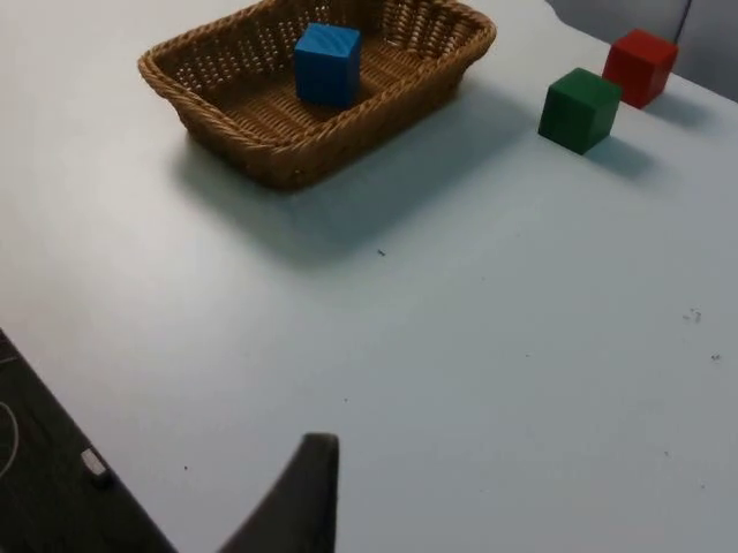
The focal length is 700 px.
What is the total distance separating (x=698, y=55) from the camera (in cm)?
79.5

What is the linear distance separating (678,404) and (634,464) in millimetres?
61

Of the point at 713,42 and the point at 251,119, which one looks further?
the point at 713,42

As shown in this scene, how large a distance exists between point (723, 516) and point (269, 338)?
1.004 ft

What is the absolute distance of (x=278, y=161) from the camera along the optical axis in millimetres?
541

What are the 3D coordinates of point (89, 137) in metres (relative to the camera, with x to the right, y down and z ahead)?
(-0.249, -0.143, 0.635)

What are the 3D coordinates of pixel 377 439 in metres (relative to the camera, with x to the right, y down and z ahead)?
(0.006, 0.090, 0.442)

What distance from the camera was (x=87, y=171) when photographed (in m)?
0.604

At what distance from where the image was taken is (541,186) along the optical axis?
0.620 metres

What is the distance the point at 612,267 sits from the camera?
555 mm

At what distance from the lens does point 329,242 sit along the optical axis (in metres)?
0.559

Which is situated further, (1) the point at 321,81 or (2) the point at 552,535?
(1) the point at 321,81

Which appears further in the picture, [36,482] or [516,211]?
[36,482]

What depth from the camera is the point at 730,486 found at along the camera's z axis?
1.419 ft

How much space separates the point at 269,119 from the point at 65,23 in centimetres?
29.4

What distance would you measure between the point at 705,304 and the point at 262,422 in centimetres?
34.0

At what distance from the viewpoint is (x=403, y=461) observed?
432 mm

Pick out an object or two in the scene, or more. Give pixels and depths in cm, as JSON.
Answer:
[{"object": "basket", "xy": [276, 163], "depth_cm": 54.2}, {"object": "blue cube", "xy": [325, 65], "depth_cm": 63.6}, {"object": "dark floor", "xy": [46, 485], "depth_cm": 128.3}]
